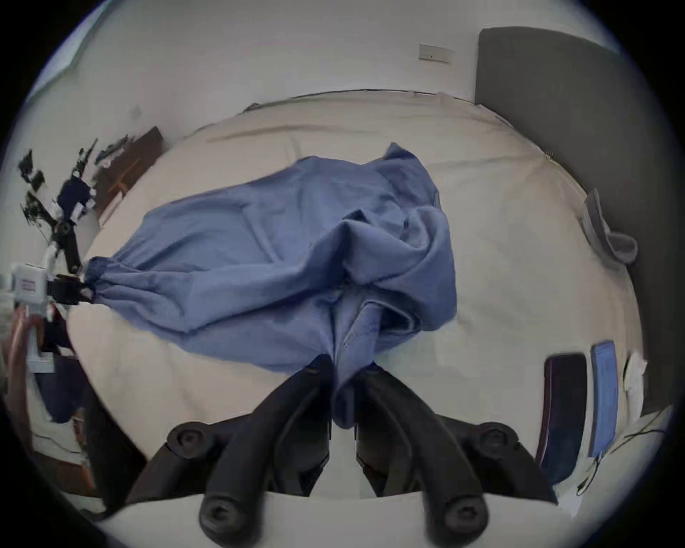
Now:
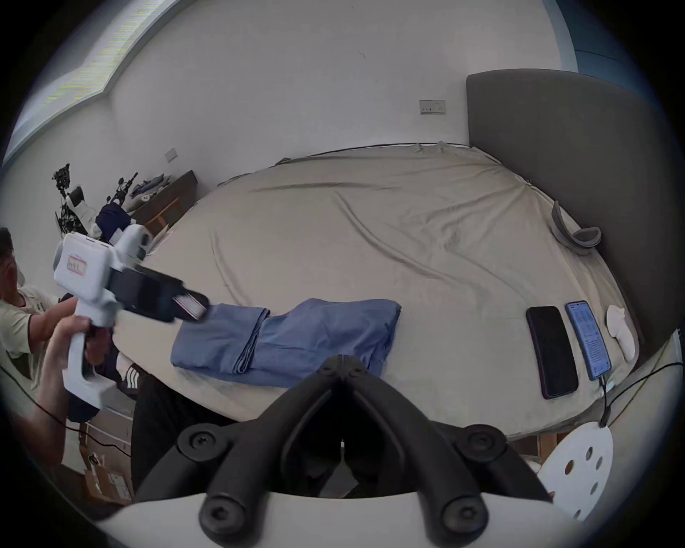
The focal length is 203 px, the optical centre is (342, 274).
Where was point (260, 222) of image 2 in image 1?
[195, 181]
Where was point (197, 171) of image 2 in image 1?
[162, 127]
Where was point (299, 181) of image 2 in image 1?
[256, 127]
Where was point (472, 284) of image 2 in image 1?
[470, 305]
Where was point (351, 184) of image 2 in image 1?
[314, 128]
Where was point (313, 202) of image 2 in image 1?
[259, 151]
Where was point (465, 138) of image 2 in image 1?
[470, 94]
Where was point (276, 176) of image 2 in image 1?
[238, 123]
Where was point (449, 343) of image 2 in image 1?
hidden
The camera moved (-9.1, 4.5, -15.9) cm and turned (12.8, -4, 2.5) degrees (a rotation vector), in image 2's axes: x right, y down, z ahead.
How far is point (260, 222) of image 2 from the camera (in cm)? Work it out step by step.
In image 1: (195, 181)
Lens distortion: too large to triangulate
Estimated depth ≈ 64.0 cm
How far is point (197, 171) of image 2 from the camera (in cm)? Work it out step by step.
In image 1: (162, 127)
Lens distortion: too large to triangulate
Estimated depth ≈ 137.3 cm
